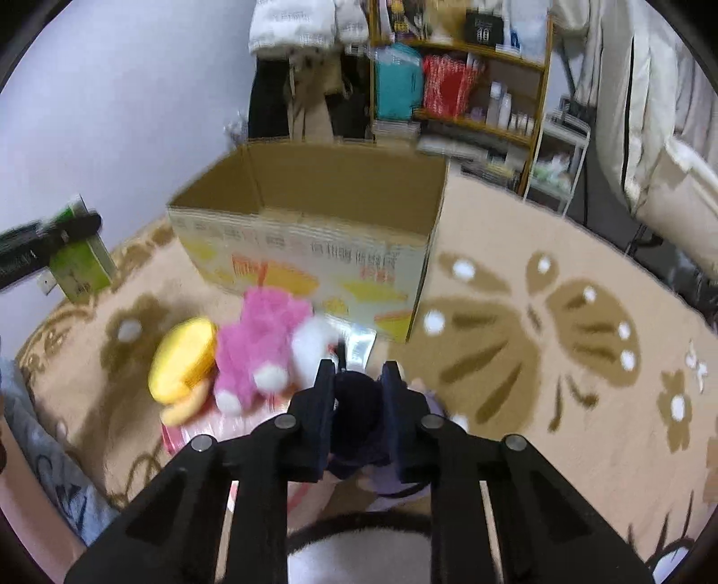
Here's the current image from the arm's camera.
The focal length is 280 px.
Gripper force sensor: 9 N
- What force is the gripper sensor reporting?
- 9 N
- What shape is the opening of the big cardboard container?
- Roughly rectangular
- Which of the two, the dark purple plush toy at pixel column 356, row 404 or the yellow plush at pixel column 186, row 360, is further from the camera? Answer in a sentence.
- When the dark purple plush toy at pixel column 356, row 404 and the yellow plush at pixel column 186, row 360 are compared by camera distance, the farther is the yellow plush.
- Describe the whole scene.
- A black gripper reaches over a tan patterned surface toward a pile of soft, colorful items, with an open cardboard box just behind them. Another dark gripper at the left holds a green object. Shelves with bags and bottles, along with hanging clothes, fill the background.
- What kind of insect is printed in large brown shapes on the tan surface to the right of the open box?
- Butterfly
